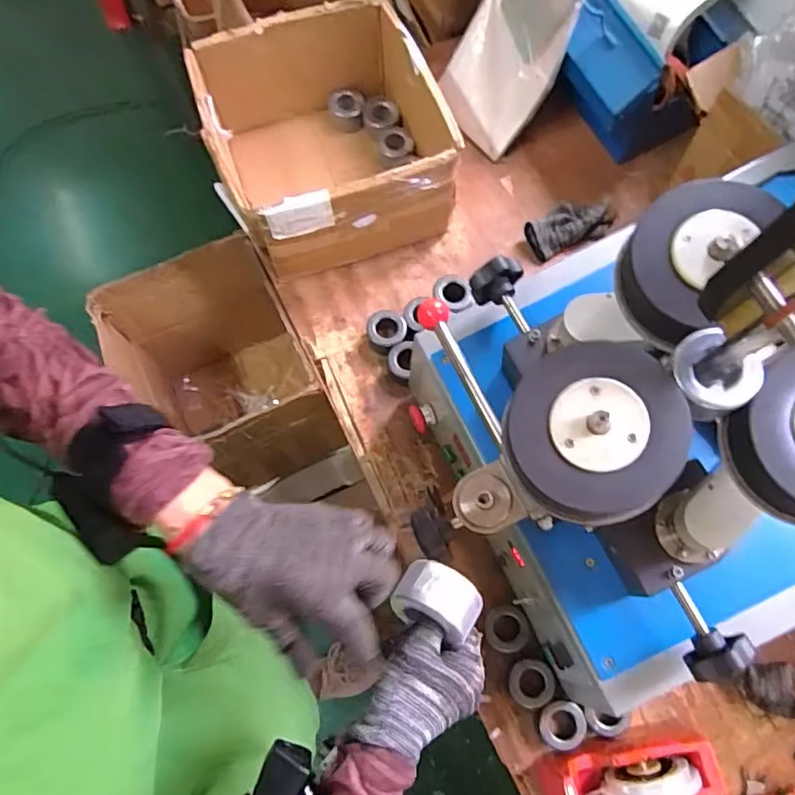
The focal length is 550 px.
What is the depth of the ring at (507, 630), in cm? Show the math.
Edges: (507, 604), (507, 656)
Actual span ≈ 7.0 cm
Apparent span = 656 − 604 = 52 px
Depth = focal length × actual span ÷ apparent span = 550 × 7.0 ÷ 52 = 74.0 cm
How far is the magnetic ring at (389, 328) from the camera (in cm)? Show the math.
Edges: (365, 330), (408, 330)
Actual span ≈ 6.8 cm
Apparent span = 408 − 365 = 43 px
Depth = focal length × actual span ÷ apparent span = 550 × 6.8 ÷ 43 = 87.0 cm
